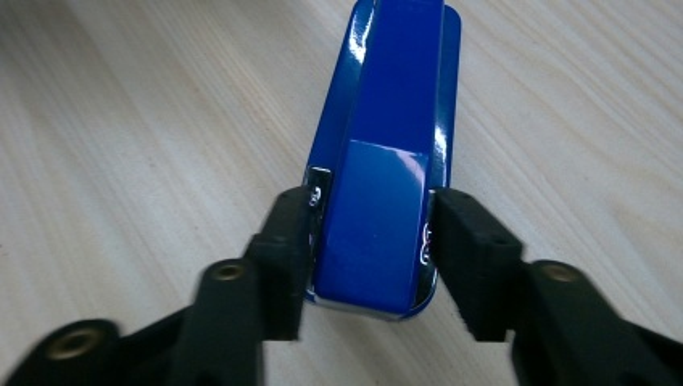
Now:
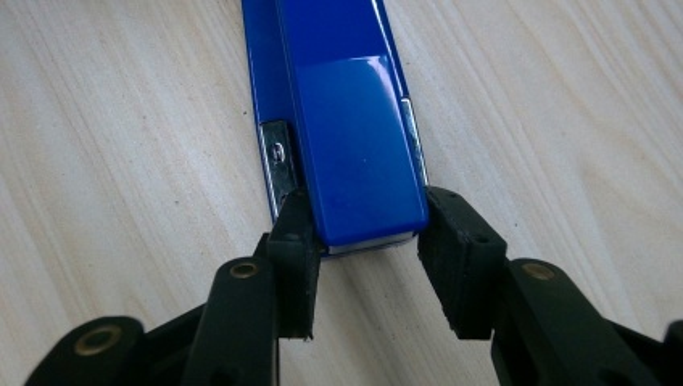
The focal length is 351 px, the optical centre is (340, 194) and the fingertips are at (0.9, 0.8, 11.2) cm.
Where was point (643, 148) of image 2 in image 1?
[666, 179]
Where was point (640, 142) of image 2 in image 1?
[661, 174]
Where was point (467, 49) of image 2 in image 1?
[479, 116]
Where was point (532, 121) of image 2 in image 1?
[554, 172]
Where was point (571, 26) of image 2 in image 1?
[568, 81]
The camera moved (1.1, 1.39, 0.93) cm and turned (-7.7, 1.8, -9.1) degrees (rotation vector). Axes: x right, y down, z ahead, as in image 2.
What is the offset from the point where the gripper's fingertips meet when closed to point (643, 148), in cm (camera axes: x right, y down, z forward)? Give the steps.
In image 1: (666, 179)
Lens distortion: small
Without the rotation = (666, 179) rotated by (7.7, -1.8, 9.1) degrees = (650, 183)
Shift in y = 183 - 148 = 35 px
Pixels from centre = 183 - 194 = -11 px
Depth = (focal length * move down - pixels from centre * move ahead) / shift = (351 * 1.39 - (-11) * 0.93) / 35 = (487.89 - (-10.23)) / 35 = 498.12 / 35 = 14.2 cm
Right of the camera = (x - centre x) * depth / focal length = (643 - 340) * 14.2 / 351 = 12.3 cm
Down from the camera = (y - centre y) * depth / focal length = (148 - 194) * 14.2 / 351 = -1.9 cm
Offset = (right, down, depth) - fingertips = (12.3, -1.9, 14.2) - (0.9, 0.8, 11.2) = (11.4, -2.7, 3.0) cm
Between the fingers? no
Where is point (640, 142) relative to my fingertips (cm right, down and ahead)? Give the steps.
In image 1: (661, 174)
Lens distortion: small
Without the rotation = (661, 174) rotated by (7.7, -1.8, 9.1) degrees = (646, 177)
Shift in y = 177 - 142 = 35 px
Pixels from centre = 177 - 194 = -17 px
Depth = (focal length * move down - pixels from centre * move ahead) / shift = (351 * 1.39 - (-17) * 0.93) / 35 = (487.89 - (-15.81)) / 35 = 503.7 / 35 = 14.4 cm
Right of the camera ≈ 12.5 cm
Down from the camera ≈ -2.2 cm
Offset = (right, down, depth) - fingertips = (12.5, -2.2, 14.4) - (0.9, 0.8, 11.2) = (11.6, -3.0, 3.2) cm
Between the fingers? no
